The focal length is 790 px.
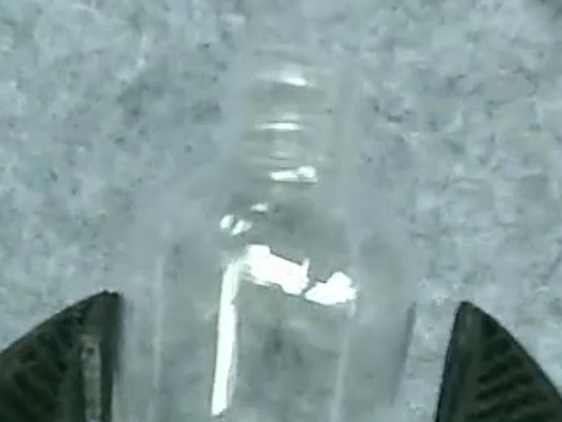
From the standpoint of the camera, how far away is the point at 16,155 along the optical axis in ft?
0.42

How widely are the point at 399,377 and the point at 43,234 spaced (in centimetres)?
6.8

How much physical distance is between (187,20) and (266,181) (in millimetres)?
30

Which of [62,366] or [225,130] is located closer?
[62,366]

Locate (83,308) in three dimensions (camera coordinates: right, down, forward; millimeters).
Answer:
(-29, 15, 116)

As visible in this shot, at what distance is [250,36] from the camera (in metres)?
0.13

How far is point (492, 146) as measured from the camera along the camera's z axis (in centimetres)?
13.5

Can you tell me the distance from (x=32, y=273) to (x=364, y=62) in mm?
67

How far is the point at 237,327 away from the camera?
5.23 inches

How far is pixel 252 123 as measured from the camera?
13.1 cm

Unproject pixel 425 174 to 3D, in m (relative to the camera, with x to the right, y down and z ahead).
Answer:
(0.024, -0.006, 0.136)

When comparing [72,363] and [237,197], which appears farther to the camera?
[237,197]

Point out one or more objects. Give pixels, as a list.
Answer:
- clear bottle (283, 206)

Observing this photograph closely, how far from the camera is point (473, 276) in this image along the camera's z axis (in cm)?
14.2

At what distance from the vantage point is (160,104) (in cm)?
12.8

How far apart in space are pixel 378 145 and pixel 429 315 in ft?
0.11

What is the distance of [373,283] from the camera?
14.0cm
